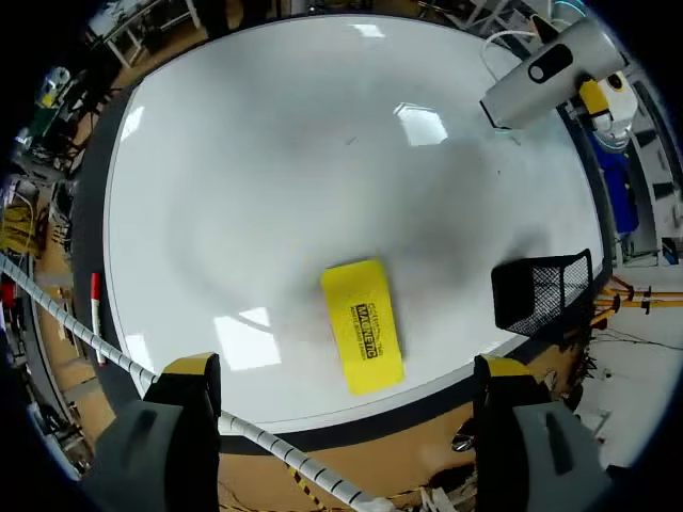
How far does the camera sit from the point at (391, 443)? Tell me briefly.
The point at (391, 443) lies at roughly 8.0 inches from the camera.
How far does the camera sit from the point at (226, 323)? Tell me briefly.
The point at (226, 323) lies at roughly 7.1 inches from the camera.
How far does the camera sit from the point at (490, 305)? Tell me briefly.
The point at (490, 305) lies at roughly 8.2 inches from the camera.
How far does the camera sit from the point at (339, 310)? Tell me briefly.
The point at (339, 310) lies at roughly 6.6 inches from the camera.
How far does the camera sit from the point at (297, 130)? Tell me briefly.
The point at (297, 130) lies at roughly 7.7 inches from the camera.
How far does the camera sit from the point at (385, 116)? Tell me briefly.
The point at (385, 116) lies at roughly 8.1 inches from the camera.
